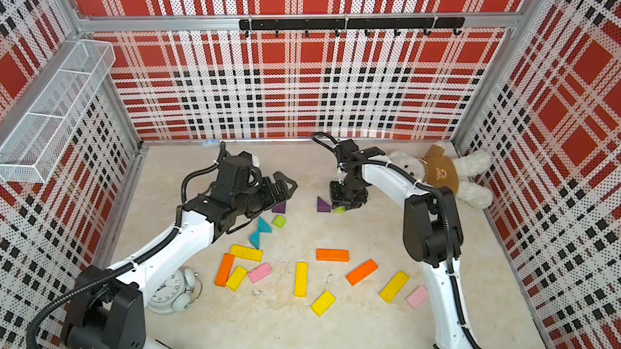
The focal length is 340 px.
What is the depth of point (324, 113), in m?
1.22
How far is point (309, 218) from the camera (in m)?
1.05
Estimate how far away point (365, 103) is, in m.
1.18
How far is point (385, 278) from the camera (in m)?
0.91
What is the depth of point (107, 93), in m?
1.06
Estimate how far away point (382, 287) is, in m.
0.89
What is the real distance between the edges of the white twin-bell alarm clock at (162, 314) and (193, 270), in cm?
12.4
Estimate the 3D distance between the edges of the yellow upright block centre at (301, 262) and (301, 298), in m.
0.09
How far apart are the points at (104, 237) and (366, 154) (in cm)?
82.7
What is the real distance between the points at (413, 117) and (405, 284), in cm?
61.0
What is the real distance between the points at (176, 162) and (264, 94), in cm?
38.7
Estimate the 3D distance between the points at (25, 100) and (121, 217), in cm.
44.4
